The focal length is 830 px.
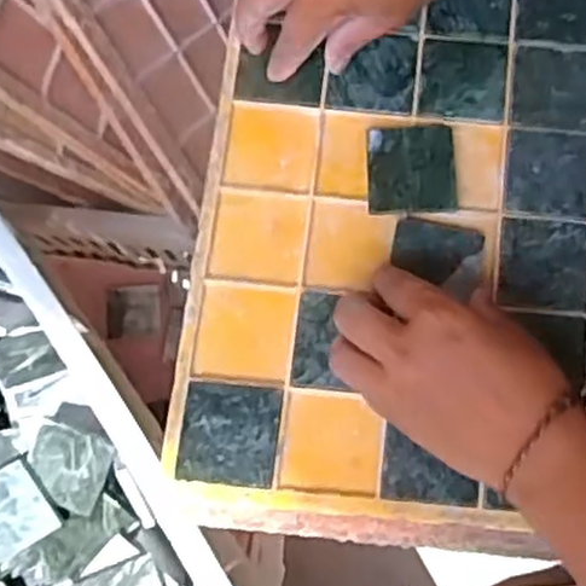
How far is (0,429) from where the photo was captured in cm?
59.0

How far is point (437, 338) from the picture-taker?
1.194 ft

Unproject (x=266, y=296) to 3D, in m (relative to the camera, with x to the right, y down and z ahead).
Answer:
(-0.012, 0.001, 0.455)

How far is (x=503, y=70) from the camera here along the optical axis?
1.503 feet

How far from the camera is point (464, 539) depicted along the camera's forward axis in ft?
1.408

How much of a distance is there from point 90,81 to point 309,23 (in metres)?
0.238

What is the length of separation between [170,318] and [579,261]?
0.476m

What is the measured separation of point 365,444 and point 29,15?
14.02 inches

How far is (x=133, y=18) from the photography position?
0.590 meters

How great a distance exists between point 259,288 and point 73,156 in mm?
229

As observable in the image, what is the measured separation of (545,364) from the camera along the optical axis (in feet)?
1.173

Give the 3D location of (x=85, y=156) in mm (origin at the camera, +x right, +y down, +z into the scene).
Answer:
(-145, -99, 618)

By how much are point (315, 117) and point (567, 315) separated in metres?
0.178

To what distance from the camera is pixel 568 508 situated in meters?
0.330

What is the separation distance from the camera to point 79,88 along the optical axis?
593mm

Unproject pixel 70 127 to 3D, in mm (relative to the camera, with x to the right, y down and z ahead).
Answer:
(-149, -114, 593)

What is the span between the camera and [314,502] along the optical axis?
0.437 metres

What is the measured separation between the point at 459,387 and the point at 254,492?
137mm
